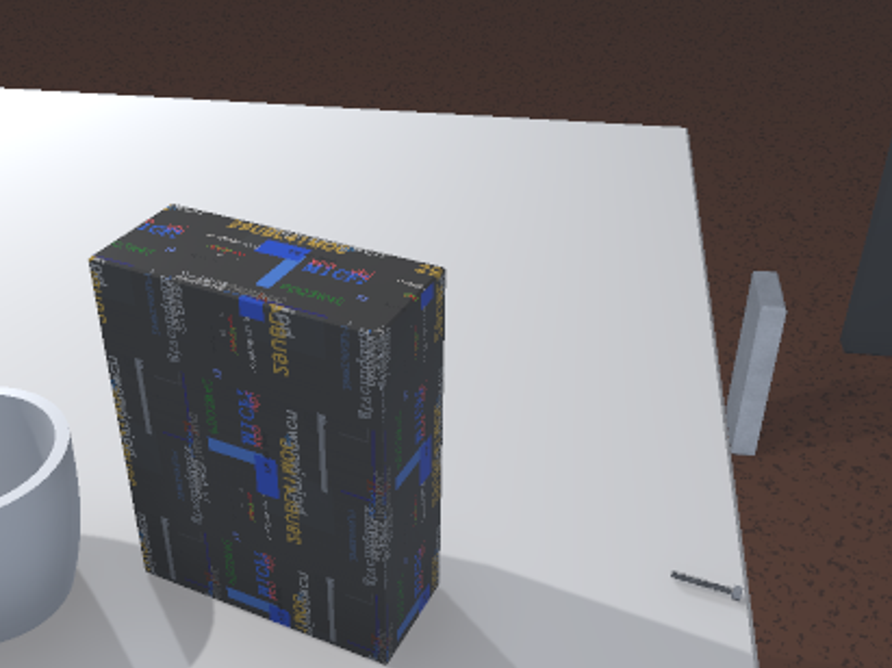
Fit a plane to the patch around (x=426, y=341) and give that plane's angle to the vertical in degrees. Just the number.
0
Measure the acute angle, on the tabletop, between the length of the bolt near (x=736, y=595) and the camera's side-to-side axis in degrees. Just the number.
22
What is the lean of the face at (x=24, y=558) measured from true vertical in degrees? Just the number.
5
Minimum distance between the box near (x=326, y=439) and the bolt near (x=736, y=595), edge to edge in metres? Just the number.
0.083
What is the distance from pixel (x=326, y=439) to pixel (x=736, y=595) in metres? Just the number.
0.164
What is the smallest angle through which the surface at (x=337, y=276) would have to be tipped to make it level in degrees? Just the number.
0
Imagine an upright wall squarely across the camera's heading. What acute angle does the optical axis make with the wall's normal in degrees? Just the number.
32
